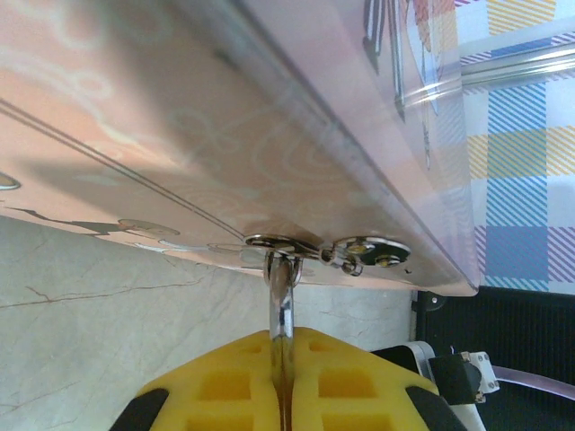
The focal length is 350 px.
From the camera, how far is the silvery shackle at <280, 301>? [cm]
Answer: About 7.5 cm.
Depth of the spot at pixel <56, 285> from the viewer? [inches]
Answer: Looks like 4.2 in.
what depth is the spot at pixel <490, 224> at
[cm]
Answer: It's about 62.1 cm away.
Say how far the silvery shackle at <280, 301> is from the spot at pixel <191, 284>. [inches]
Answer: Just about 3.4 in.
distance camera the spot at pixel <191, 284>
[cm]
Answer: About 15.1 cm.
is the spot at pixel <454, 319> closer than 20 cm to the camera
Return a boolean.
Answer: false
